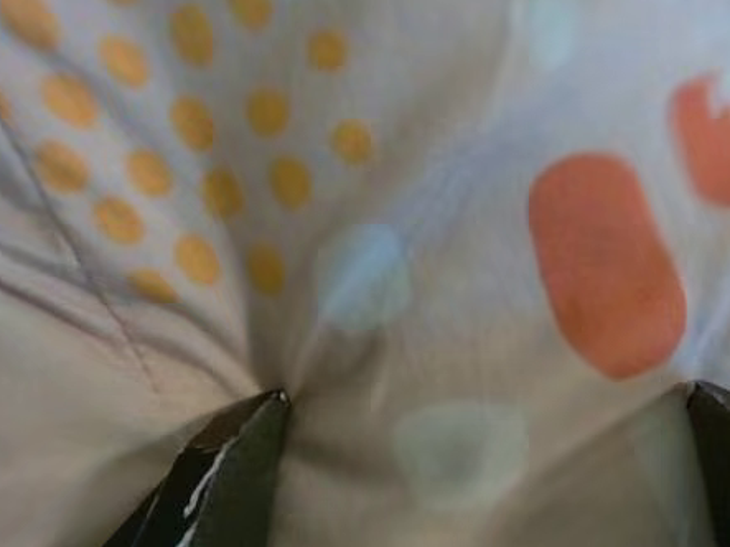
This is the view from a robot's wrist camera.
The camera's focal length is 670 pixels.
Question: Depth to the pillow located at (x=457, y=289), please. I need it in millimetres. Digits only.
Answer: 102

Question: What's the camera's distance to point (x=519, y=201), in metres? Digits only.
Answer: 0.103

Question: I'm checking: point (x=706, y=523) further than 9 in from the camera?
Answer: no

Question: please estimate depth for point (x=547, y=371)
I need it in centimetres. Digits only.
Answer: 10.1

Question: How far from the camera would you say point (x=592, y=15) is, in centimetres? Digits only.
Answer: 10.5

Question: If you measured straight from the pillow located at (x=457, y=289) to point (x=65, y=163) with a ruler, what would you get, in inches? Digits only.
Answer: 2.3

